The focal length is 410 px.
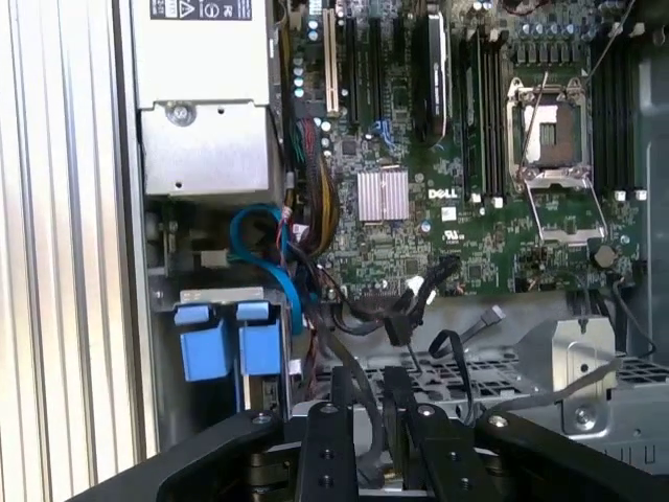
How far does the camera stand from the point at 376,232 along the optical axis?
36.2 cm

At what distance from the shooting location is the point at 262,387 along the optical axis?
22.9cm

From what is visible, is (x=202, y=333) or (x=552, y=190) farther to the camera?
(x=552, y=190)

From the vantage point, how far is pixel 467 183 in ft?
1.178

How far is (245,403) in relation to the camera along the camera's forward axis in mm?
240

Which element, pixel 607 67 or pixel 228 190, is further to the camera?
pixel 607 67

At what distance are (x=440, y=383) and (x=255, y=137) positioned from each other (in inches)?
9.22

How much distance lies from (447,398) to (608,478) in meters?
0.223

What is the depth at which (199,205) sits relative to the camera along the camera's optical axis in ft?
0.839

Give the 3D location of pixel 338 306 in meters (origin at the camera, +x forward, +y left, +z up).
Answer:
(0.365, -0.002, -0.045)

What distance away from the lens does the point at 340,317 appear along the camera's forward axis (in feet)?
1.195

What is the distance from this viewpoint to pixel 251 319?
22.6cm

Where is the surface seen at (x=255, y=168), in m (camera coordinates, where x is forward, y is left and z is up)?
(0.210, 0.041, 0.044)

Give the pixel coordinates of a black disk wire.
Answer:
(353, 367)

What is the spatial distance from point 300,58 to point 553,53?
222mm

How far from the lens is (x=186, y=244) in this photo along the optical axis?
0.248 meters

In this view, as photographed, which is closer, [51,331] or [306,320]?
[306,320]

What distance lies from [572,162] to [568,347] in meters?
0.175
